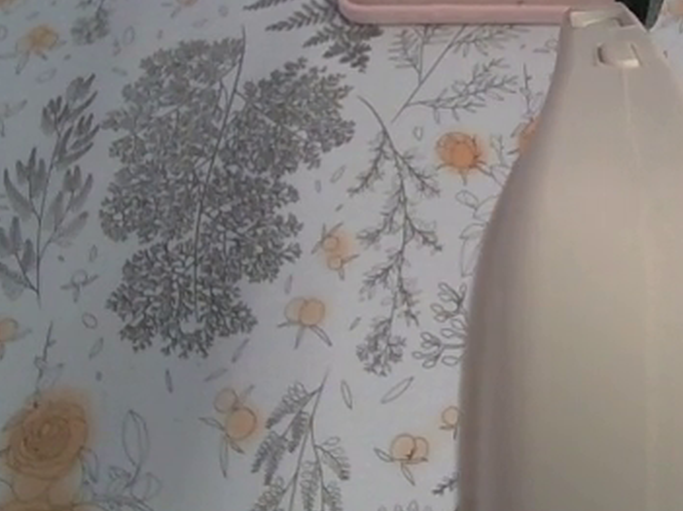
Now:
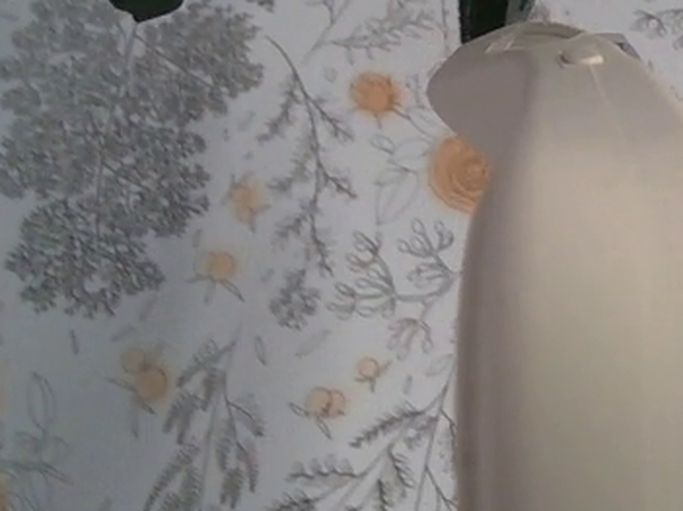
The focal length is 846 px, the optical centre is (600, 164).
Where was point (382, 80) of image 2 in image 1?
[467, 139]
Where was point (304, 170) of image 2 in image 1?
[392, 222]
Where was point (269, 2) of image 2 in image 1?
[361, 64]
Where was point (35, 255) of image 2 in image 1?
[136, 295]
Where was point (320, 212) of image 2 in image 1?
[406, 263]
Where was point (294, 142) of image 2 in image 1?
[383, 196]
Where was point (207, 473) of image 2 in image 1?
out of view
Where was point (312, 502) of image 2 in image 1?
out of view
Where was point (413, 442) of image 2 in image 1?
hidden
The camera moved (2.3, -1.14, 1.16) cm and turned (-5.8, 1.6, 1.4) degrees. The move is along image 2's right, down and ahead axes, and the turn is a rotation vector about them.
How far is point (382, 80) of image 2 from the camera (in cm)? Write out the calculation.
Match in image 1: (467, 139)
Lens distortion: small
With the camera's turn undone = (467, 139) rotated by (5.8, -1.6, -1.4) degrees = (440, 56)
Parallax in x = 440 - 382 = 58 px
Pixels from centre = 440 - 600 = -160 px
Depth = (focal length * move right - pixels from centre * move ahead) / parallax = (846 * 2.3 - (-160) * 1.16) / 58 = (1945.8 - (-185.6)) / 58 = 2131.4 / 58 = 36.7 cm
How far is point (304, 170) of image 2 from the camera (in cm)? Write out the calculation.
Match in image 1: (392, 222)
Lens distortion: small
With the camera's turn undone = (392, 222) rotated by (5.8, -1.6, -1.4) degrees = (368, 142)
Parallax in x = 368 - 304 = 64 px
Pixels from centre = 368 - 600 = -232 px
Depth = (focal length * move right - pixels from centre * move ahead) / parallax = (846 * 2.3 - (-232) * 1.16) / 64 = (1945.8 - (-269.12)) / 64 = 2214.92 / 64 = 34.6 cm
